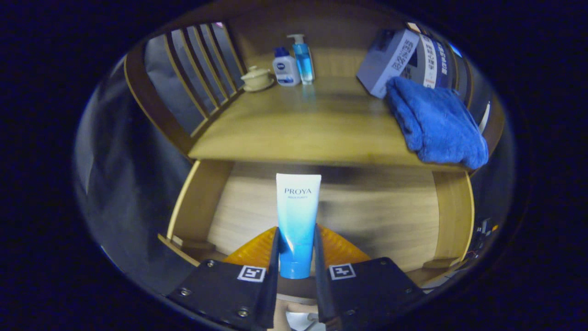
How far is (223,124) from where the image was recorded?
264mm

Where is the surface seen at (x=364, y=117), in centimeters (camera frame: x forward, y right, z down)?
(21.5, 10.8, -10.2)

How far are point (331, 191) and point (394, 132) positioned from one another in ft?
0.530

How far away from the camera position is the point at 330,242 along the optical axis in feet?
0.346

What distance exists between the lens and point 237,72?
0.328m

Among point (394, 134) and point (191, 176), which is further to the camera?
point (191, 176)

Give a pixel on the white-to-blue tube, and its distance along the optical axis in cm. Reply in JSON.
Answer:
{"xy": [297, 220], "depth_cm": 12.7}

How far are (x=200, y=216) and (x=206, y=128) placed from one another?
207mm

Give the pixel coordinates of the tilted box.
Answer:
(395, 59)

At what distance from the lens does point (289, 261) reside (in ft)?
0.384

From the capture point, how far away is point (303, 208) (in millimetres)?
127

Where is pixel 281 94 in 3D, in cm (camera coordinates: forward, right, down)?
(31.0, -4.0, -20.9)

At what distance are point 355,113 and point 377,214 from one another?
204mm

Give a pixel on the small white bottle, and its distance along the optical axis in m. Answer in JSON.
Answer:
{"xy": [285, 68], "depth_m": 0.283}

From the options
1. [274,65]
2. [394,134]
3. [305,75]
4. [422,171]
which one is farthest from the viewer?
[305,75]

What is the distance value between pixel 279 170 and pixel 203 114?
0.727ft

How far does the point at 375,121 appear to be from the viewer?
20.6cm

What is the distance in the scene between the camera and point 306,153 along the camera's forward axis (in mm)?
185

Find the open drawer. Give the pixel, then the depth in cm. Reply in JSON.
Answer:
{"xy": [367, 216], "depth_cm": 23.2}

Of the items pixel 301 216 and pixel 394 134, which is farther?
pixel 394 134

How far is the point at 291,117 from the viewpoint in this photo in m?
0.238

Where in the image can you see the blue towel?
[436, 124]
